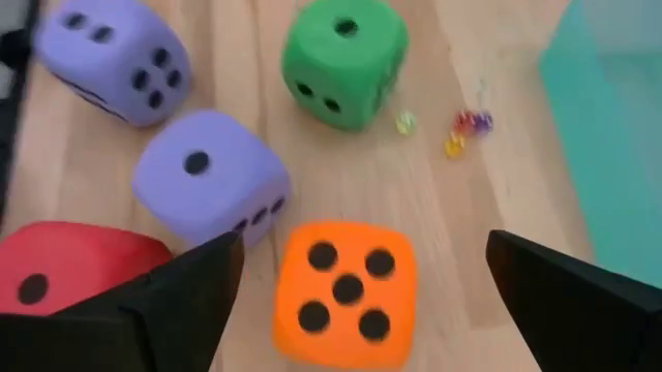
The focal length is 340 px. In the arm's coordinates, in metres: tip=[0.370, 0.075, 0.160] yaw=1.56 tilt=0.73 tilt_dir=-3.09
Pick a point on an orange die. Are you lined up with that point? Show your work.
Orange die: pixel (347, 295)
Going straight down, the gripper lands at: (360, 275)
Offset right in the picture ≈ -0.008 m
Offset up in the picture ≈ -0.010 m
Picture right, in the arm's axes = (cos(yaw), sin(yaw)) = (cos(1.56), sin(1.56)) = (0.011, 1.000)
Picture up, in the arm's axes = (-sin(yaw), cos(yaw)) = (-1.000, 0.011)
Move = offset right × picture right + offset up × picture up = -0.008 × (0.011, 1.000) + (-0.010) × (-1.000, 0.011) = (0.010, -0.008) m
New position = tip + move = (0.370, 0.075) + (0.010, -0.008) = (0.380, 0.067) m
Distance to move = √(0.010² + (-0.008)²) = 0.013 m
Lined up (within 0.02 m)? 0.013 < 0.02, so yes
